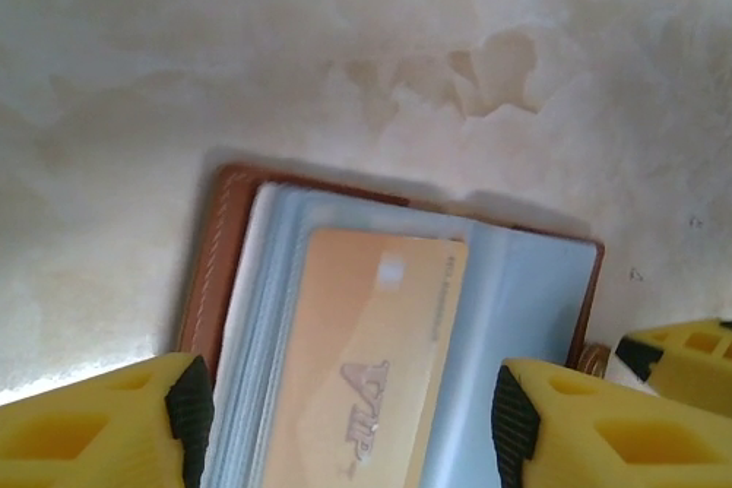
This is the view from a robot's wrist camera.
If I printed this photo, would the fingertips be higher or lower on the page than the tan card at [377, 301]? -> lower
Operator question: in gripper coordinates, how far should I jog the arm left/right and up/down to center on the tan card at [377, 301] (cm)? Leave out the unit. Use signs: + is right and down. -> 0.7, 2.5
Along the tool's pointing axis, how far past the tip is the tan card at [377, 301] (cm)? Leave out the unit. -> 5.3
